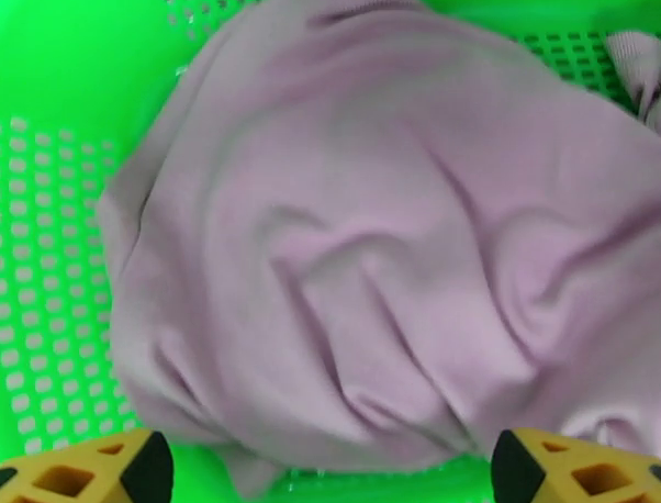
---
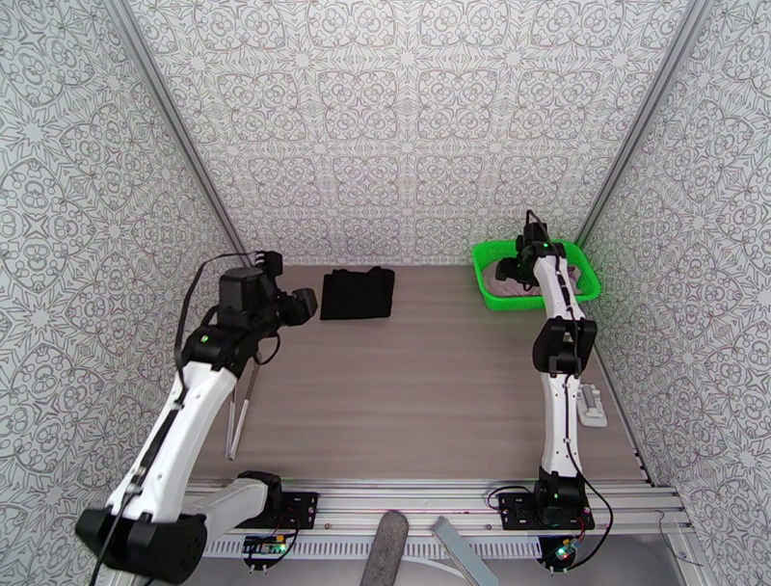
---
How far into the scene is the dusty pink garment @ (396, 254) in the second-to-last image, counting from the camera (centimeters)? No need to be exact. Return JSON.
{"estimate_cm": 16}
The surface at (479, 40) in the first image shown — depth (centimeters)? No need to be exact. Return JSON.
{"estimate_cm": 16}
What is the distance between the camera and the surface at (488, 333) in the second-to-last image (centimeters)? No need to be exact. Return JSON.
{"estimate_cm": 14}
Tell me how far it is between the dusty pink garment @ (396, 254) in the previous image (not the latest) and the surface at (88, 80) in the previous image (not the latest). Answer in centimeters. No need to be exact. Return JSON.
{"estimate_cm": 13}
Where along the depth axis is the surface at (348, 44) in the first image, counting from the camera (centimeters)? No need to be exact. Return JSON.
{"estimate_cm": 16}
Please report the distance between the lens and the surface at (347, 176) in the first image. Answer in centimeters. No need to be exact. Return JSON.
{"estimate_cm": 16}
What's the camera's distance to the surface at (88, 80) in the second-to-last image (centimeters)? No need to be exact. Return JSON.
{"estimate_cm": 15}
